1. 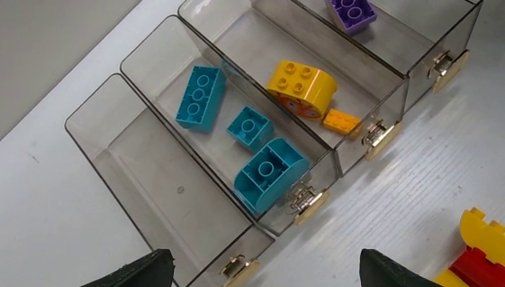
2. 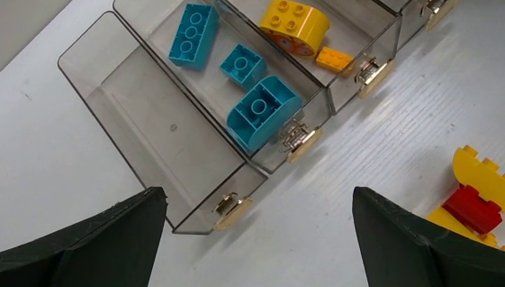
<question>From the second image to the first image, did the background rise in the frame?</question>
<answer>No.</answer>
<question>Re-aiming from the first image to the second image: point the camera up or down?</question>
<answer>Down.</answer>
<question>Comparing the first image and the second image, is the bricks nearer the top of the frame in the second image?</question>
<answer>Yes.</answer>
